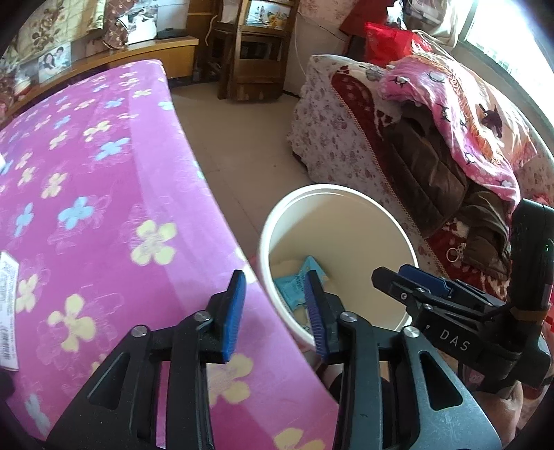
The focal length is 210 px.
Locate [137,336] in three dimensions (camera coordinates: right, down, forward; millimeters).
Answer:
(-54, 43, 63)

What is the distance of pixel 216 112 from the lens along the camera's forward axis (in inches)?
40.92

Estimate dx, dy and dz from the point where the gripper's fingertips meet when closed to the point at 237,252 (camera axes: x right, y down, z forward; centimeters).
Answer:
(-2.7, -1.5, 2.4)

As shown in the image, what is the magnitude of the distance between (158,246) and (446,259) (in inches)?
21.79

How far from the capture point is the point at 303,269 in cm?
49.1

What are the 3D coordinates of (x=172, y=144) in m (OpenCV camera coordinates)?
(-0.110, -0.089, 0.201)

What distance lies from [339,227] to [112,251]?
37.2cm

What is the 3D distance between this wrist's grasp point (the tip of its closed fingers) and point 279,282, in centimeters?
35.5

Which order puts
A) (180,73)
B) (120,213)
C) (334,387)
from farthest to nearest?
(180,73), (334,387), (120,213)

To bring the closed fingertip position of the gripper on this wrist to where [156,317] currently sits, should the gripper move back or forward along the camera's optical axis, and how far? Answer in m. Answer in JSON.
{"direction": "back", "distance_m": 0.019}

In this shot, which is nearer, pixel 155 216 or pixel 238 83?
pixel 155 216

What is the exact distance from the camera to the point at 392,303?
0.307 m

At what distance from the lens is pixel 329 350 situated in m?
0.066

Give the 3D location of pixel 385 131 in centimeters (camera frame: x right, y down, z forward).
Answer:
(27.6, -23.6, 44.1)

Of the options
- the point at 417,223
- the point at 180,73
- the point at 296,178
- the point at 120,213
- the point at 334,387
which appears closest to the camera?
the point at 120,213

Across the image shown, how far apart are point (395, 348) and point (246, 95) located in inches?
53.10

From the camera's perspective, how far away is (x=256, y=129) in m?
1.006

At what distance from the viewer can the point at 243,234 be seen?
2.194 ft

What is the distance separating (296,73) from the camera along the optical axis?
1171 mm

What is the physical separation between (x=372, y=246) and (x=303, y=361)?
31.3 cm

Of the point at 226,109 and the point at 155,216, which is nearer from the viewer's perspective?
the point at 155,216

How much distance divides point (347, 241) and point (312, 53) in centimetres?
133.3

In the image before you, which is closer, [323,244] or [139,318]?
[139,318]

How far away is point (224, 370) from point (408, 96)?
562 millimetres

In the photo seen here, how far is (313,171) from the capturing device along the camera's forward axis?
2.720ft

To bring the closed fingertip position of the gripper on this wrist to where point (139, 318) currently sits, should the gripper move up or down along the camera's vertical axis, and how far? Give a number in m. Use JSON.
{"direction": "down", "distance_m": 0.025}

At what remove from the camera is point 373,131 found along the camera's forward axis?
48.8 centimetres
